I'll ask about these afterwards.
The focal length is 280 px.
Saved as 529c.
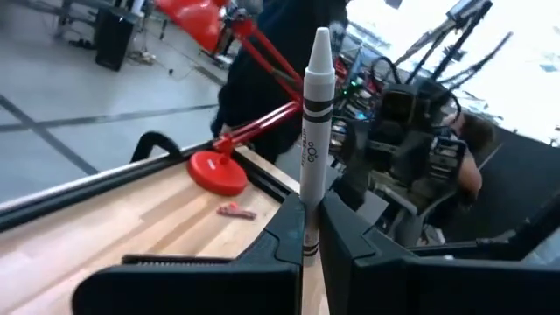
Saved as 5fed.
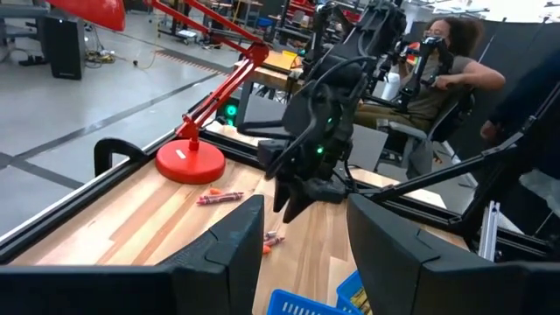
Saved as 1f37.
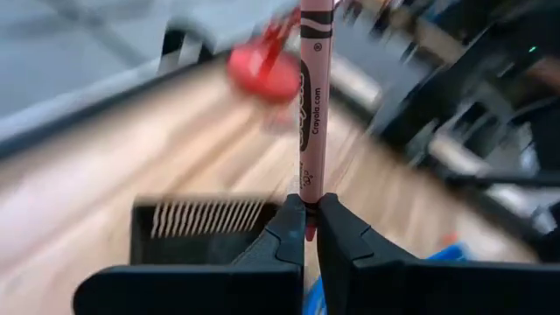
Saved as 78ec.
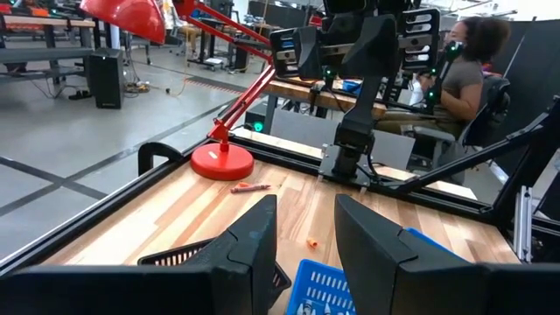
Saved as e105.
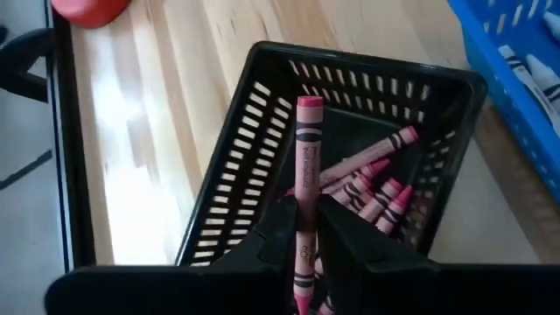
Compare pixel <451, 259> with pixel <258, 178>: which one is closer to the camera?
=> Pixel <451, 259>
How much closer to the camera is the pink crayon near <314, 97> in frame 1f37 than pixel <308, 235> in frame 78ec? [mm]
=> 436 millimeters
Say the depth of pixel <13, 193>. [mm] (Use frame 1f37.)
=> 270 millimeters
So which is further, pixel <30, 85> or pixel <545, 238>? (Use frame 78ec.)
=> Pixel <30, 85>
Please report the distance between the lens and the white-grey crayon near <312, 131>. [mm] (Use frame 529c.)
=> 86 millimeters
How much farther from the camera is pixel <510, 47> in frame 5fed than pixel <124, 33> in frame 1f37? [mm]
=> 1472 millimeters
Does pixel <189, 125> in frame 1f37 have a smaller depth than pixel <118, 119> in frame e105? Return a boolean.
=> False
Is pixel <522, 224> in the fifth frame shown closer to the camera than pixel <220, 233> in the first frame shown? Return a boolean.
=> True
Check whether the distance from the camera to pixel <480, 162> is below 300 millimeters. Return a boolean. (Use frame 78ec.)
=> False
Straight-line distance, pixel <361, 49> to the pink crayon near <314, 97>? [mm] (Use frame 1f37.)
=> 1498 millimeters
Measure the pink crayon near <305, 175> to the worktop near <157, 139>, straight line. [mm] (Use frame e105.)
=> 203 millimeters
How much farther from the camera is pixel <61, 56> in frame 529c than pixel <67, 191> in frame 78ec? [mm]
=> 1051 millimeters
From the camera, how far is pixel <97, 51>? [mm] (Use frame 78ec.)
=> 3297 millimeters
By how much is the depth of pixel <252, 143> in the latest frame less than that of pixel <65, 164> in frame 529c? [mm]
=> 1523 millimeters
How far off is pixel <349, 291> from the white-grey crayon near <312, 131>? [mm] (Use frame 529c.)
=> 45 millimeters
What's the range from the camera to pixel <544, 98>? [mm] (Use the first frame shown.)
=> 3765 millimeters
